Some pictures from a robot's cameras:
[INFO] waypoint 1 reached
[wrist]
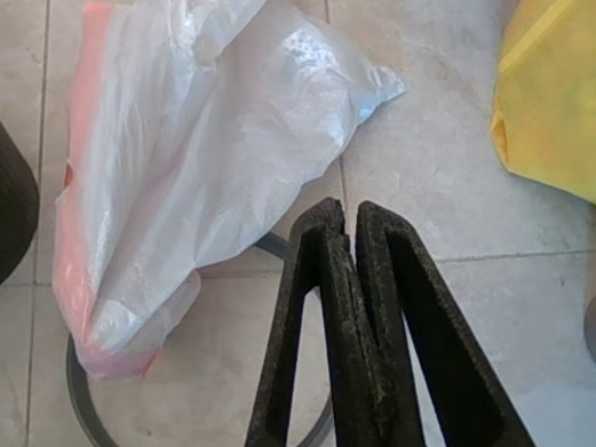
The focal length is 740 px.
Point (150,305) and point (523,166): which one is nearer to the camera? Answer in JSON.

{"value": "point (150,305)"}

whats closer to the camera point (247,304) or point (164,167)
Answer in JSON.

{"value": "point (164,167)"}

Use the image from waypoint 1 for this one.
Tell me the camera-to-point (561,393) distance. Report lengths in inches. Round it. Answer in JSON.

{"value_in": 26}

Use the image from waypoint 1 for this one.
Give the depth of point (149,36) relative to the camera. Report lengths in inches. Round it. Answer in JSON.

{"value_in": 23}

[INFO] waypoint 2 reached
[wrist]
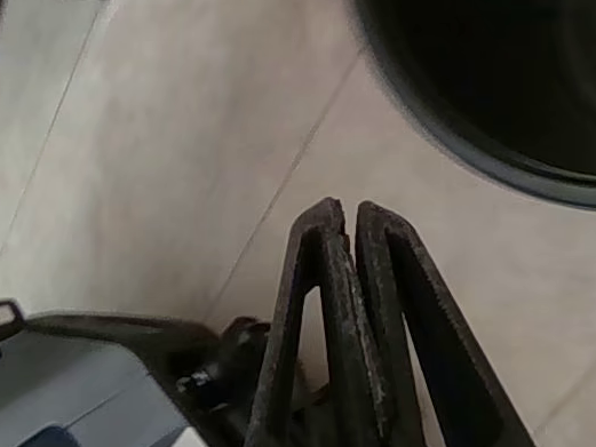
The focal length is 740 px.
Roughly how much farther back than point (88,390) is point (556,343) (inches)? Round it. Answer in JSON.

{"value_in": 3}

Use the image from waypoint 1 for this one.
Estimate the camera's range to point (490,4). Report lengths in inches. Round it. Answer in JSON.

{"value_in": 31}

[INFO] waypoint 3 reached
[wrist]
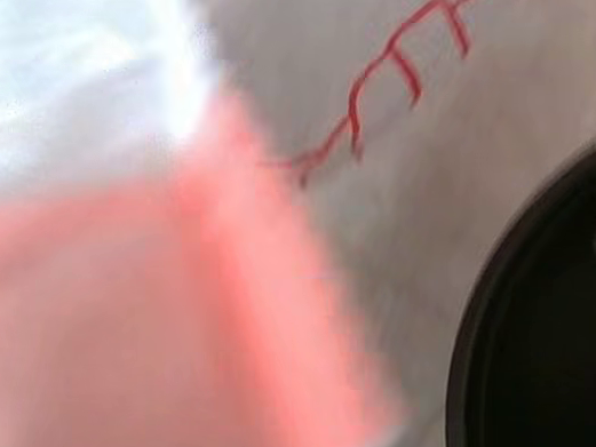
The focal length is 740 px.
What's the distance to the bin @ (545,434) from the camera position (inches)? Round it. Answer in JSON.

{"value_in": 14}

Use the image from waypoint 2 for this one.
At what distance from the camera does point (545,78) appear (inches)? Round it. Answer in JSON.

{"value_in": 19}

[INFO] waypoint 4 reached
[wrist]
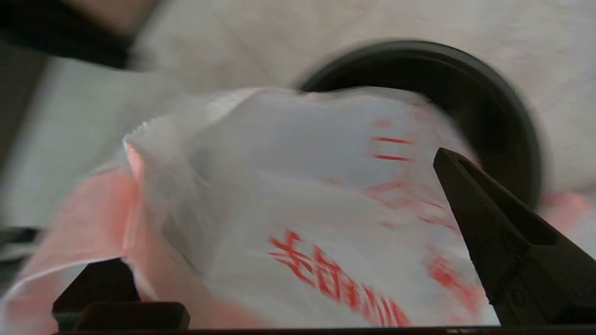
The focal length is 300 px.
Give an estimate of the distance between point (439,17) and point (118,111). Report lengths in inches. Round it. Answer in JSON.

{"value_in": 27}

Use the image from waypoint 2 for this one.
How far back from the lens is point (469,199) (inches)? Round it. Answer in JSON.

{"value_in": 23}

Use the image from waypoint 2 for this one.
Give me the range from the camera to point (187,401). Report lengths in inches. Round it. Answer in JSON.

{"value_in": 17}

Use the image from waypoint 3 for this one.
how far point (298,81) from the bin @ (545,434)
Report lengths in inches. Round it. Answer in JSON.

{"value_in": 16}

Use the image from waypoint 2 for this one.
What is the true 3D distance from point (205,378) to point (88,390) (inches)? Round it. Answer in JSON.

{"value_in": 3}

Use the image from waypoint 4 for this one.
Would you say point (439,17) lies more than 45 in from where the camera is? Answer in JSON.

{"value": false}

